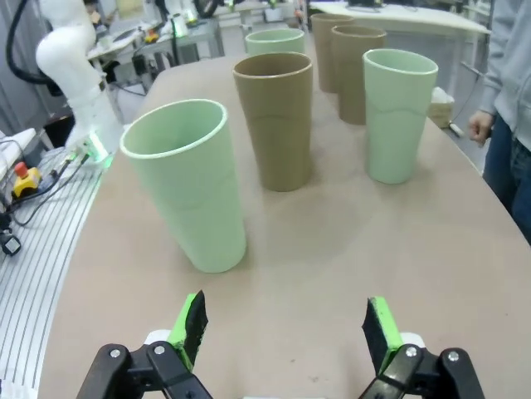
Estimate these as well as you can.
**Which of the brown cup at (274, 82) and the end tan cup at (323, 22) is at the greater distance from the camera?**
end tan cup

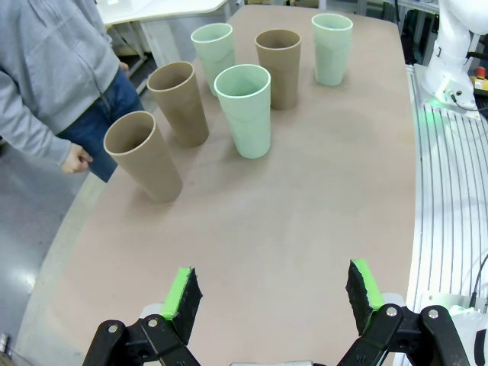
**Which of the brown cup at (166, 94) and the wide cup at (145, 148) is at the greater distance from the camera?**
brown cup

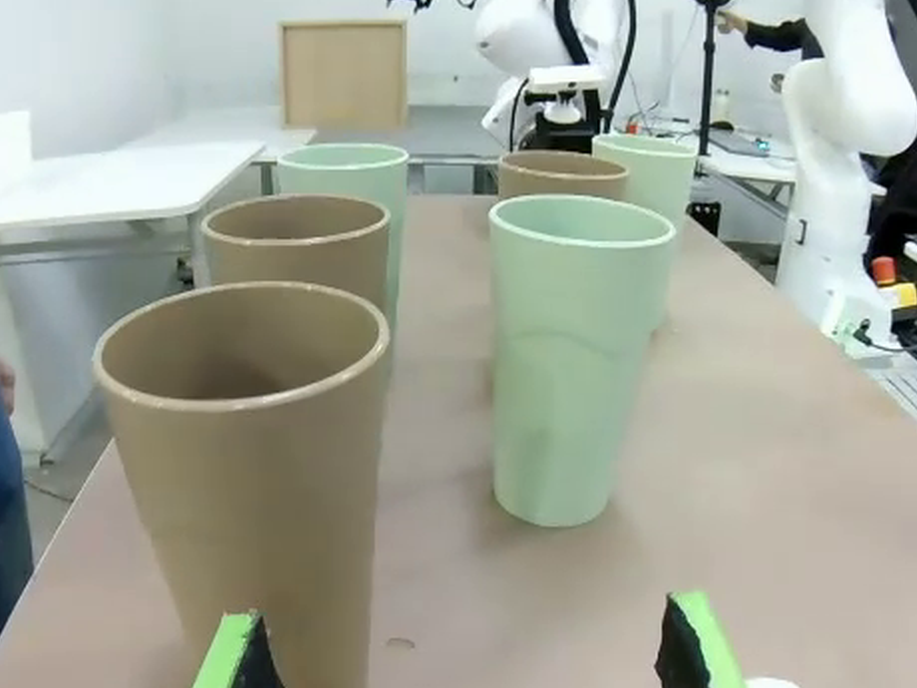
**Which of the brown cup at (292, 413) and the mint cup at (579, 262) is at the greater distance from the camera?**
mint cup

